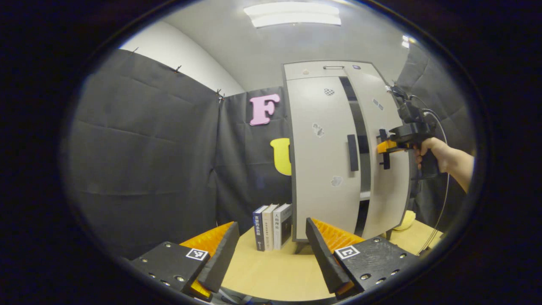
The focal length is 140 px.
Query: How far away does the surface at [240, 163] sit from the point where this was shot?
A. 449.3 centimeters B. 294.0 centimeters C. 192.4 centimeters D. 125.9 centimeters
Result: D.
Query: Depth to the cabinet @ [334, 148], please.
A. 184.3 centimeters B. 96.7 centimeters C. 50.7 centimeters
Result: C.
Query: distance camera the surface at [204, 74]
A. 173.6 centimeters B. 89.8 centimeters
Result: A.
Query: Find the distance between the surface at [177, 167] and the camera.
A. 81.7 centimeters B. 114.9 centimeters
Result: A.
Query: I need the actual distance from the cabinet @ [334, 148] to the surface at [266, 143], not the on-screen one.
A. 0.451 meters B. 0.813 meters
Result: B.
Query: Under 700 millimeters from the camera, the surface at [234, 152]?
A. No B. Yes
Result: A.
